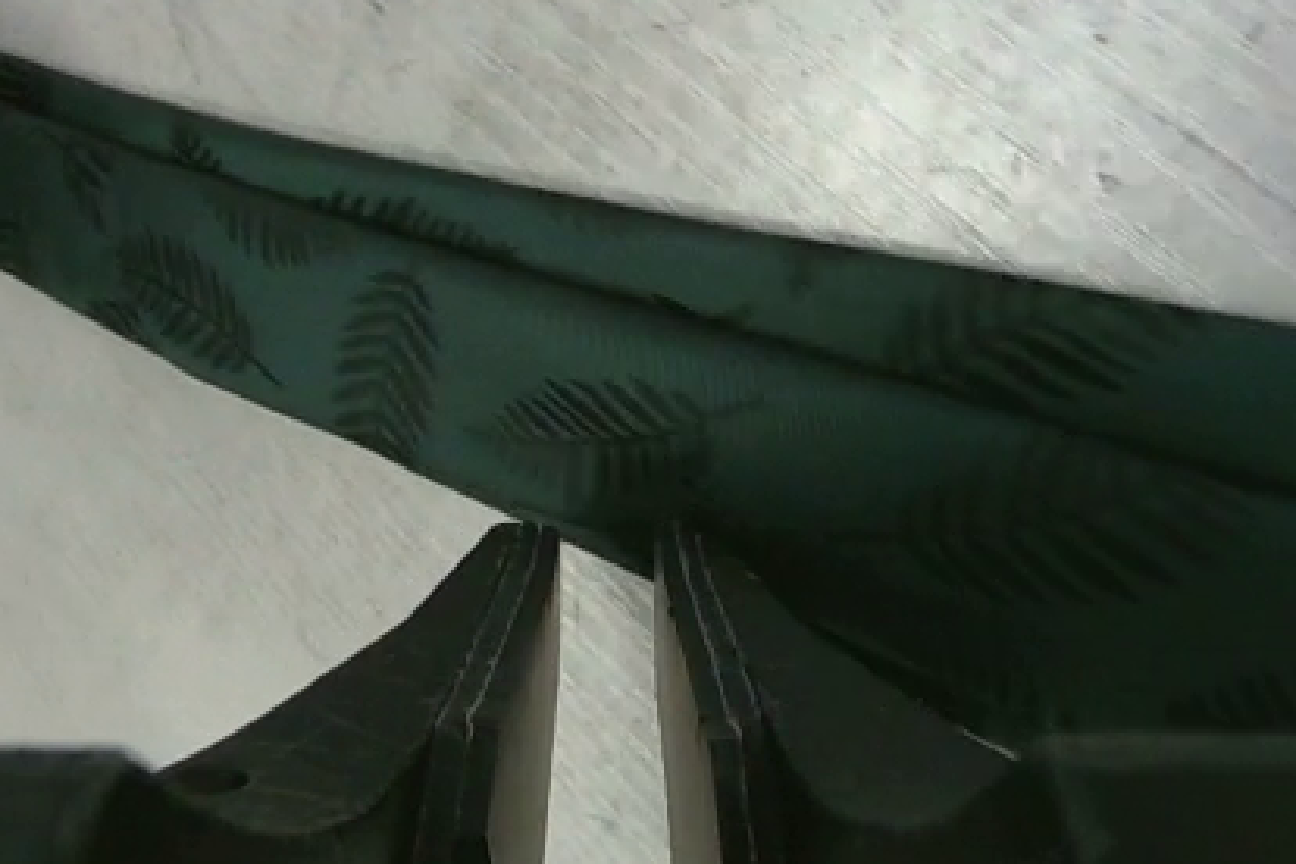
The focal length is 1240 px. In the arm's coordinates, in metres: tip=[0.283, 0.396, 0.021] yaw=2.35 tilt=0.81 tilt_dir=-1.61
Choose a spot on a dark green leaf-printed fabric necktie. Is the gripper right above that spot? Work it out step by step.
Dark green leaf-printed fabric necktie: pixel (1069, 508)
Where the gripper would land: (626, 510)
Error right in the image: about 0.054 m
Error up in the image: about 0.014 m
Image right, in the arm's axes = (cos(yaw), sin(yaw)) = (cos(2.35), sin(2.35)) = (-0.703, 0.711)
Image up, in the arm's axes = (-sin(yaw), cos(yaw)) = (-0.711, -0.703)
Move = error right * image right + error up * image up = 0.054 * (-0.703, 0.711) + 0.014 * (-0.711, -0.703) = (-0.048, 0.029) m
Target = tip + move = (0.283, 0.396) + (-0.048, 0.029) = (0.235, 0.425) m
Length of the move = sqrt((-0.048)^2 + 0.029^2) = 0.056 m
Lined up (within 0.02 m)? 0.056 >= 0.02, so no
